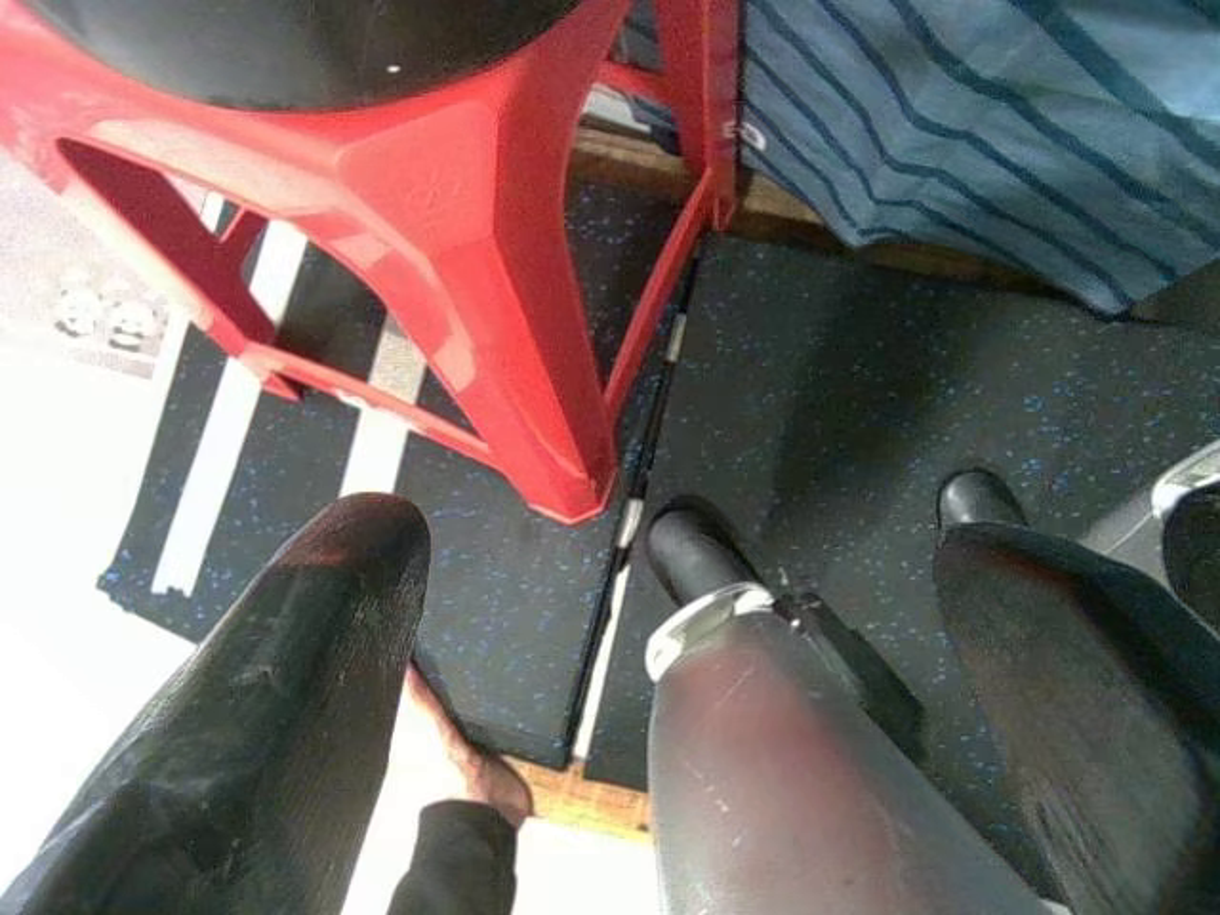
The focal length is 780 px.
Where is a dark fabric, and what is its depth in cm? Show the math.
Position in the image: (460, 875)
Edge pixels: (414, 857), (513, 857)
Size in the image = 513 − 414 = 99 px
Physical size ≈ 7.9 cm
Depth = focal length × physical size / size in the image = 780 × 7.9 / 99 = 62.2 cm
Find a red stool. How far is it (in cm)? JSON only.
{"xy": [429, 191], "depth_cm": 23.3}
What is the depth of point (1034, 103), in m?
0.401
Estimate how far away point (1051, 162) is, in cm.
45.5
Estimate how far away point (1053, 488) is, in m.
0.641
